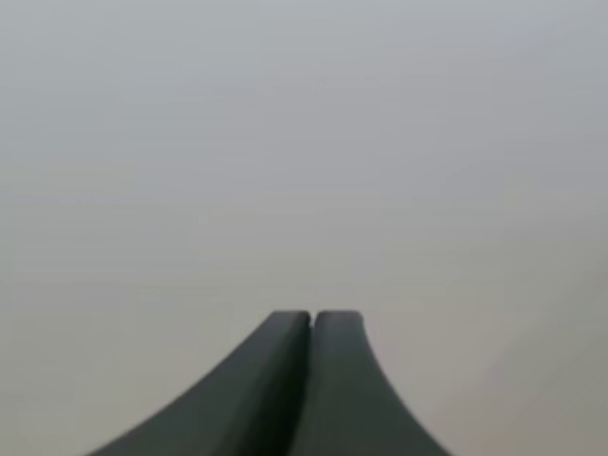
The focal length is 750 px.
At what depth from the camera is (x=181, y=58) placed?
1.669ft

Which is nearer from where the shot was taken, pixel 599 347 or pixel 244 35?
pixel 244 35

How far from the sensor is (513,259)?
1.746 ft

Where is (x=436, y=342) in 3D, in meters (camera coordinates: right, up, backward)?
(0.099, -0.084, -0.557)

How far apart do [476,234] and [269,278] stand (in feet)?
0.502

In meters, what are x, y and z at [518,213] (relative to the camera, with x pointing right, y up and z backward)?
(0.153, 0.010, -0.521)

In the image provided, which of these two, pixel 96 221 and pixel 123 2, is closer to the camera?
pixel 123 2

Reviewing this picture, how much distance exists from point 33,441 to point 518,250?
39.5 centimetres

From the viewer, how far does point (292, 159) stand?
524mm

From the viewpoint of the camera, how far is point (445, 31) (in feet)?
1.594

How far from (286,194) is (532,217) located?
0.176 m

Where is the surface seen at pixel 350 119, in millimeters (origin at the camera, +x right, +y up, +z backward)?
(32, 75, -511)

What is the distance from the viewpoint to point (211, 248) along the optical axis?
0.550 m

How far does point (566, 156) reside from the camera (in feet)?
1.655

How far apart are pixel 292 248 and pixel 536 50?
0.723 ft

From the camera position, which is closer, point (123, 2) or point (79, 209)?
point (123, 2)

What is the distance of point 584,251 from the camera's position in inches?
20.70

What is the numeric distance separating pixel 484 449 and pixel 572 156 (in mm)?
239

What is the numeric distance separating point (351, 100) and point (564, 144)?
0.499 feet

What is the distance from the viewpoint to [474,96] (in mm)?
498

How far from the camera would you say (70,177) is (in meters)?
0.543
